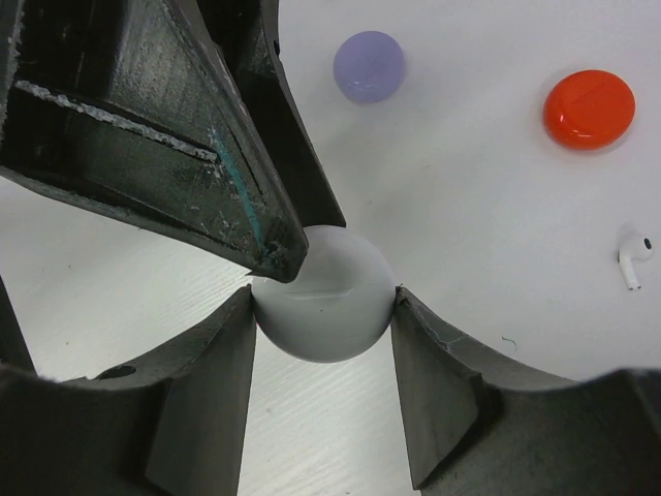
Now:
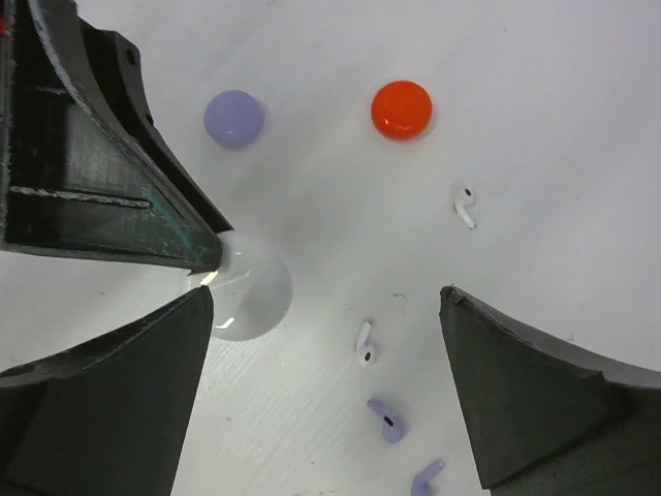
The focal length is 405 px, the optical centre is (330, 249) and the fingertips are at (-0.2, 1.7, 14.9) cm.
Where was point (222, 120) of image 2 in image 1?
[355, 65]
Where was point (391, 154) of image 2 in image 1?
[555, 164]
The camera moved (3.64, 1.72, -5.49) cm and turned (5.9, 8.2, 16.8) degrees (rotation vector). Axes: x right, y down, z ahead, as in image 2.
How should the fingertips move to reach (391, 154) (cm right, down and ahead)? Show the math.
Same point in image 1: (555, 164)
Lens distortion: small
With the camera's turn undone = (555, 164) rotated by (-5.9, -8.2, -16.8) degrees = (456, 162)
Parallax in x = 456 - 391 = 65 px
Pixels from centre = 456 - 330 = 126 px
Depth = (focal length · move right - pixels from centre · move ahead) / parallax = (405 · 3.64 - 126 · (-5.49)) / 65 = (1474.2 - (-691.74)) / 65 = 2165.94 / 65 = 33.3 cm
Right of the camera = (x - centre x) · depth / focal length = (391 - 330) · 33.3 / 405 = 5.0 cm
Down from the camera = (y - centre y) · depth / focal length = (154 - 249) · 33.3 / 405 = -7.8 cm
From the fingertips = (right, down, depth) - fingertips = (5.0, -7.8, 33.3) - (-0.2, 1.7, 14.9) = (5.2, -9.5, 18.4) cm
Between the fingers? no
